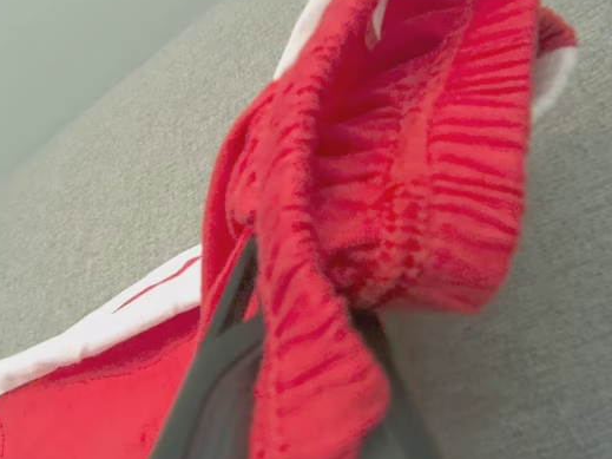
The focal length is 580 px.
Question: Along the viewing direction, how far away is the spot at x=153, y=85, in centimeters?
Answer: Roughly 34.7 cm

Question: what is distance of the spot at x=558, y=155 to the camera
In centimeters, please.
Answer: Roughly 16.5 cm

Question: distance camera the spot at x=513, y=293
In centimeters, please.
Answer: Roughly 15.7 cm

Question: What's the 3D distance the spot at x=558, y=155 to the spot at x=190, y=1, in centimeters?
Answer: Roughly 53.4 cm

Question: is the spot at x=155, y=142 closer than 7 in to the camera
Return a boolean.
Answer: False

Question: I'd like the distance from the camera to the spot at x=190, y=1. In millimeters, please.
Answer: Roughly 608 mm

